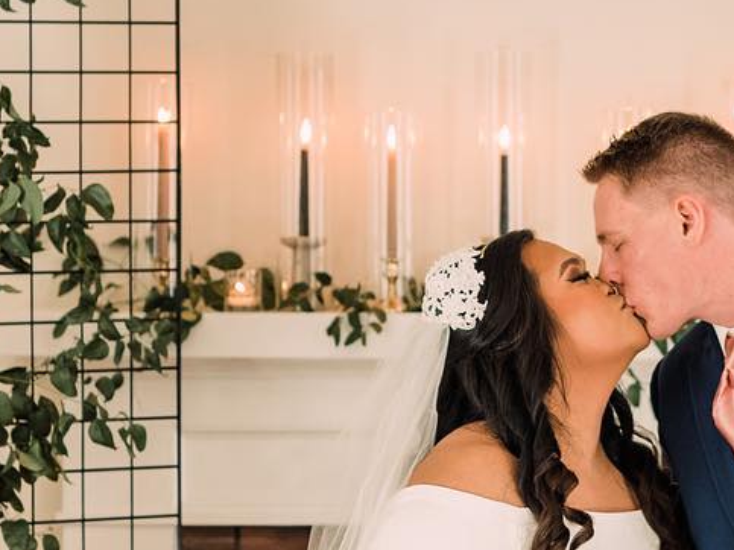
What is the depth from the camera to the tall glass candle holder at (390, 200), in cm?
423.4
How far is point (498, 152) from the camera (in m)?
4.270
